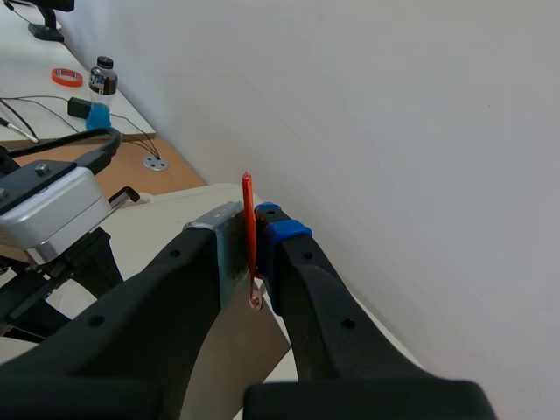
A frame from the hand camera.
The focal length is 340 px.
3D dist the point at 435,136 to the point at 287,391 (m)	0.63
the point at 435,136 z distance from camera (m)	0.60
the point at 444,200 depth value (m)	0.61
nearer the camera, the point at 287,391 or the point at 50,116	point at 287,391
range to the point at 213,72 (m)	0.92
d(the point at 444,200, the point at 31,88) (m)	1.19
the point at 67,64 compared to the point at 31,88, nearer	point at 31,88
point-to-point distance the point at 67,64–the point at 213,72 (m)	0.69
